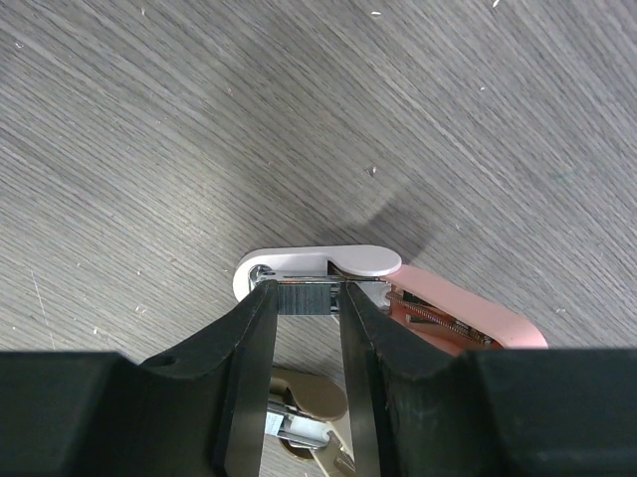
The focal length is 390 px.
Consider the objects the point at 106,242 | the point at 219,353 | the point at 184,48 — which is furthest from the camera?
the point at 106,242

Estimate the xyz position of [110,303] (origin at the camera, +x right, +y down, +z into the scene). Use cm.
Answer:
(-8.6, 2.6, 16.5)

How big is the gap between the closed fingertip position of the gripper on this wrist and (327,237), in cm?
2.5

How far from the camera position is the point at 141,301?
16.6 centimetres

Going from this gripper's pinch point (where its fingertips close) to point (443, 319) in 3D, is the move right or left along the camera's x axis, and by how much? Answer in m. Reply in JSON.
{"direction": "right", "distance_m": 0.047}

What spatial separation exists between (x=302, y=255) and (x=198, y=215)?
4.4cm

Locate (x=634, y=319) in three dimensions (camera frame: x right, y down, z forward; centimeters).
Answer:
(15.9, 3.8, 19.1)

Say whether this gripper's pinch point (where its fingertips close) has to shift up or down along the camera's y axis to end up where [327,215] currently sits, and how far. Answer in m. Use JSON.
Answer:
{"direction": "up", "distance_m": 0.029}

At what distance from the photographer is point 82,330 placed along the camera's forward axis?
0.17 m

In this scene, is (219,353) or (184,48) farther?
(184,48)

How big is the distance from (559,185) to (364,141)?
0.281 ft

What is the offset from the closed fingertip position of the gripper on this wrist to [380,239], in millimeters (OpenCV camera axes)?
(31, -19, 15)

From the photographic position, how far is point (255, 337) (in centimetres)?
9.4

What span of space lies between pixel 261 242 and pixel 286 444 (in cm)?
9.2

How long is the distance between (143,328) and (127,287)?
0.81 inches

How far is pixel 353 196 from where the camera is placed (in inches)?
6.16

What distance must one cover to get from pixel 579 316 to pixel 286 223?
0.15 m

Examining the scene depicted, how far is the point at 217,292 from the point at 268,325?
0.06 metres

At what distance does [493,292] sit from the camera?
17.9cm

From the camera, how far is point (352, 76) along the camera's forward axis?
0.14 metres

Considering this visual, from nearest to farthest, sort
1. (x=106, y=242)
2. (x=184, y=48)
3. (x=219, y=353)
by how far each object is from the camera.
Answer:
(x=219, y=353), (x=184, y=48), (x=106, y=242)

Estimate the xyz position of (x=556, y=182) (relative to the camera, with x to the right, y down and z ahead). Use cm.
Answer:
(10.2, -2.5, 16.1)

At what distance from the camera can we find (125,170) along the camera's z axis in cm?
14.6

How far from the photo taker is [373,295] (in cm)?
15.0

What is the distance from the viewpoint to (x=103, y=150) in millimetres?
142

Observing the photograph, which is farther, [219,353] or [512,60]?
[512,60]

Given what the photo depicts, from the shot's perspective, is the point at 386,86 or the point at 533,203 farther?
the point at 533,203
